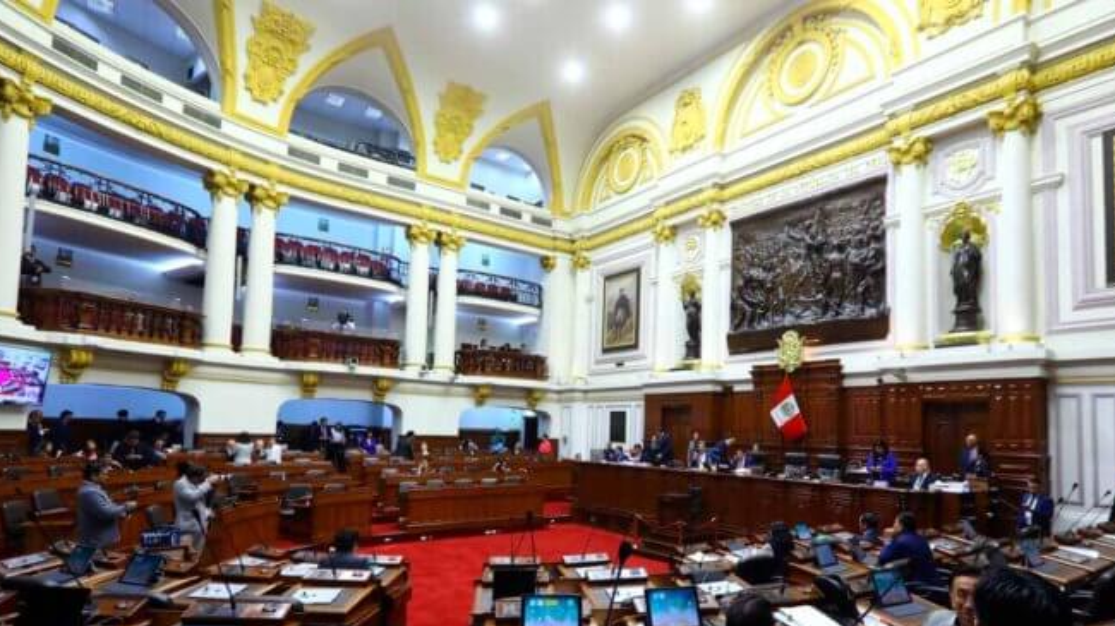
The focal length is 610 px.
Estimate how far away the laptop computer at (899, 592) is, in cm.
335.7
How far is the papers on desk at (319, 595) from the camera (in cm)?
352.3
